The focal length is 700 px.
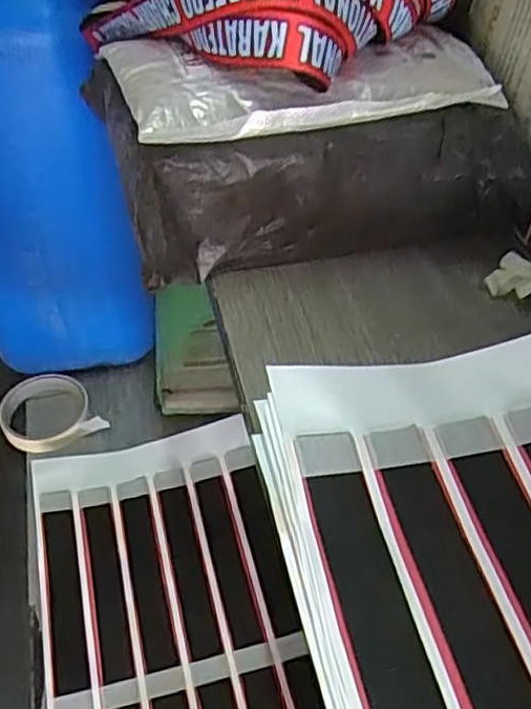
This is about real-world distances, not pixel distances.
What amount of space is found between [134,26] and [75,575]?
1.473 feet

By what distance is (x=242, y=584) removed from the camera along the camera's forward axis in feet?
1.960

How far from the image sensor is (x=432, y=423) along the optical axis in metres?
0.322

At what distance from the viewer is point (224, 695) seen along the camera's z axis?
0.540m

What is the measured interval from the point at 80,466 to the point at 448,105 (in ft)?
1.526

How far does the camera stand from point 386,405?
12.64 inches

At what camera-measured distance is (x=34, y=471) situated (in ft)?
2.159

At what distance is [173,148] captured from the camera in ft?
1.192

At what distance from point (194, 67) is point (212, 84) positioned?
0.066 feet

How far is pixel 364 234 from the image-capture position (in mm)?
441

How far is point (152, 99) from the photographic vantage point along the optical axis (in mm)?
358

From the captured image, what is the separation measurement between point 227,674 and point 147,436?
0.249 m

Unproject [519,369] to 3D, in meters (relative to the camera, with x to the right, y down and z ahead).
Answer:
(0.123, 0.007, 0.336)

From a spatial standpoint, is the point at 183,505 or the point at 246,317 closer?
the point at 246,317

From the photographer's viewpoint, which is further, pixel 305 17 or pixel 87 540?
pixel 87 540

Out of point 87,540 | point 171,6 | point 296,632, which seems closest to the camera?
point 171,6

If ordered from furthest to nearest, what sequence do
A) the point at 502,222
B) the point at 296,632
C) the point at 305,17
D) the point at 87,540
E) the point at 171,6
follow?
1. the point at 87,540
2. the point at 296,632
3. the point at 502,222
4. the point at 171,6
5. the point at 305,17

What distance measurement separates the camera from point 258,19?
0.333m

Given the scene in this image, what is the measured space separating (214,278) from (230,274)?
0.034ft

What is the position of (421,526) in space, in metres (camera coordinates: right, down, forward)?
(0.103, 0.114, 0.459)

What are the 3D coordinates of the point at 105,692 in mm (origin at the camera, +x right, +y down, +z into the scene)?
(-123, 260, 536)

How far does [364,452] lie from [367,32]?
0.222m

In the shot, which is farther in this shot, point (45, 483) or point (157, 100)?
point (45, 483)
